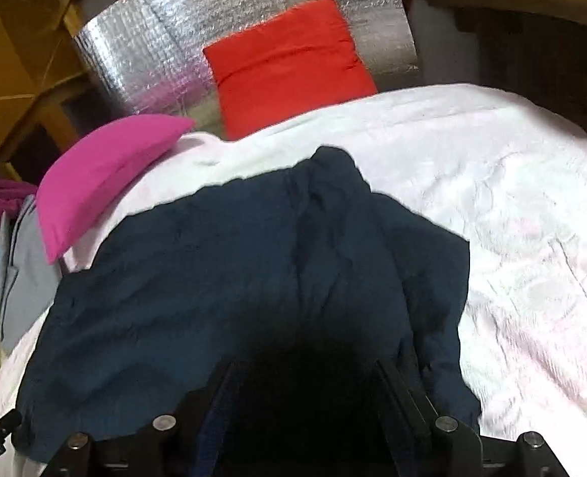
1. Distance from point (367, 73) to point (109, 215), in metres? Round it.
Straight line: 0.70 m.
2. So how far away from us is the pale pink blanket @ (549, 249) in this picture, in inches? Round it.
The camera is 8 in from the pale pink blanket @ (549, 249).
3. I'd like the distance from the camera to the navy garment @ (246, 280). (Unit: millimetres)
Roughly 221 mm from the viewpoint.
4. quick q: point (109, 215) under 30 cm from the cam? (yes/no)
No
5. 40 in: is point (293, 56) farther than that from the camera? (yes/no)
No
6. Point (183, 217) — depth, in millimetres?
It's about 310 mm away.
